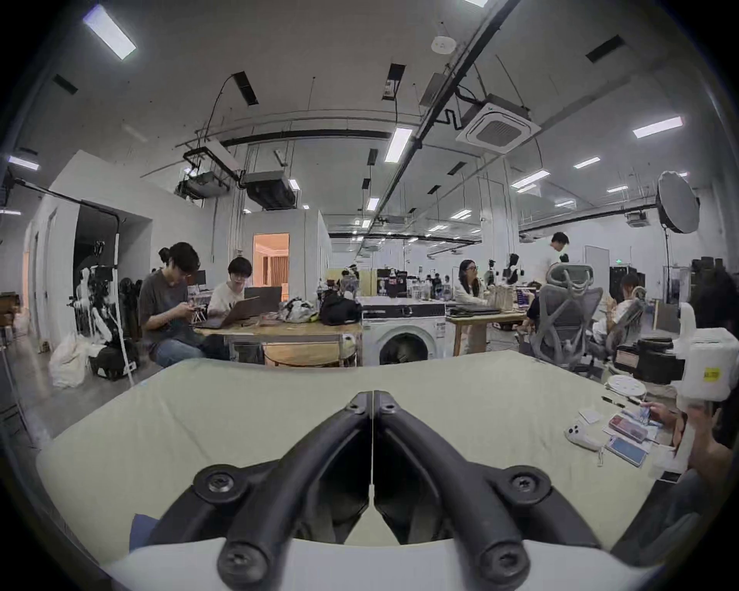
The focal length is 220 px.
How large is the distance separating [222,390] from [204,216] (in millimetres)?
6137

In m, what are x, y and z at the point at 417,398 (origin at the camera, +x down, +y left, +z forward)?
(0.381, -0.178, 0.745)

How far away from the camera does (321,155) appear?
6111mm

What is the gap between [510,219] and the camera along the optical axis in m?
5.819

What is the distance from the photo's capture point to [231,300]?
1.661 meters

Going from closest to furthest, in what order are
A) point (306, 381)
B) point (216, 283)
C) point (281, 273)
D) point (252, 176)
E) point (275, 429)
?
point (275, 429) → point (306, 381) → point (252, 176) → point (216, 283) → point (281, 273)

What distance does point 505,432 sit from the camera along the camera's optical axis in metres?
0.479

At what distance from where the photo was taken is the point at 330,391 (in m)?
0.811

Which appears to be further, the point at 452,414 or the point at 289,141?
the point at 289,141

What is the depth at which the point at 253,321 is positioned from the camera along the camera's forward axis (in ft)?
4.058

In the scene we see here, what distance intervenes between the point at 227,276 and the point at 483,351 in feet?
19.586

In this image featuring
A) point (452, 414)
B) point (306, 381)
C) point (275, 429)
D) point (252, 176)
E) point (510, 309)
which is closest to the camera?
point (275, 429)

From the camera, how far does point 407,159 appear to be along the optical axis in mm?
4116

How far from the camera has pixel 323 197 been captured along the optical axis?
8286 millimetres

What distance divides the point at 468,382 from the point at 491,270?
4.985 metres

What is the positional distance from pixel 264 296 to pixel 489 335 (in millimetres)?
3782

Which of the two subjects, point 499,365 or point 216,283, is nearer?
point 499,365

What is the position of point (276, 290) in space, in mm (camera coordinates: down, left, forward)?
(-41, 689, 1528)

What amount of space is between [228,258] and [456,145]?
7427 mm

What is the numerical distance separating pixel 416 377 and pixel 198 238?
6.123 meters

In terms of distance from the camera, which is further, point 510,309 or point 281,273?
point 281,273

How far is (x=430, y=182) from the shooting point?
8.074 m

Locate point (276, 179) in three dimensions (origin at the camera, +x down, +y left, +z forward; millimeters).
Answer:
(-2741, 2171, 4370)
